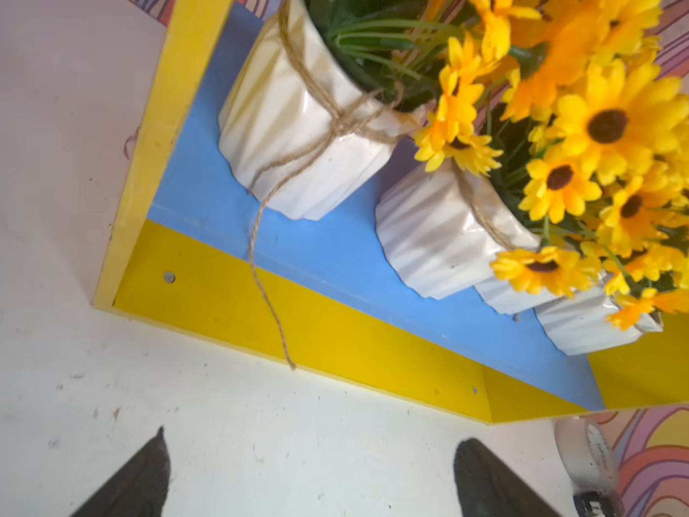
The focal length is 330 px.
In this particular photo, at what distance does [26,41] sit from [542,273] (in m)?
0.434

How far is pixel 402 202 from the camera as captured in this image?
231 millimetres

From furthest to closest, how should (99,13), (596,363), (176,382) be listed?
(596,363) → (99,13) → (176,382)

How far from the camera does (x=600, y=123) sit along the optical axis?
13.3cm

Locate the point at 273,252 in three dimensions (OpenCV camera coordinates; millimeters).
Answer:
(-39, -3, 178)

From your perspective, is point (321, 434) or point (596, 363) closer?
point (321, 434)

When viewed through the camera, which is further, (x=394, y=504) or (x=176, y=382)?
(x=394, y=504)

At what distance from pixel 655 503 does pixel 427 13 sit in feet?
2.851

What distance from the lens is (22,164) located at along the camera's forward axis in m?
0.233

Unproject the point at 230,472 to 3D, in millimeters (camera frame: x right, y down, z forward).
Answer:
(-88, 154, 243)

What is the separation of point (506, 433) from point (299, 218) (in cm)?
48.4

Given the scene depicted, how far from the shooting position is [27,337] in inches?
7.70

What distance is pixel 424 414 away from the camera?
40.7 cm

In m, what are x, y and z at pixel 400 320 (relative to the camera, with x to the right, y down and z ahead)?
(0.037, 0.040, 0.231)

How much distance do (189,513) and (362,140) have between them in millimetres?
253

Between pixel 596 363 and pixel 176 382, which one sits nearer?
pixel 176 382

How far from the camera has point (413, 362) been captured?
1.367ft

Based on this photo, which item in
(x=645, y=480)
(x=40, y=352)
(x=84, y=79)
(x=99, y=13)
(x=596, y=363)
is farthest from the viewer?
(x=645, y=480)

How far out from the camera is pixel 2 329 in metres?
0.189

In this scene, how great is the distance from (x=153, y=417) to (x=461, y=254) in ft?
0.777

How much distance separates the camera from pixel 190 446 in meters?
0.231

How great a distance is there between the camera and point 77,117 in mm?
276

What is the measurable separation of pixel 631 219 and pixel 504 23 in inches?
4.53
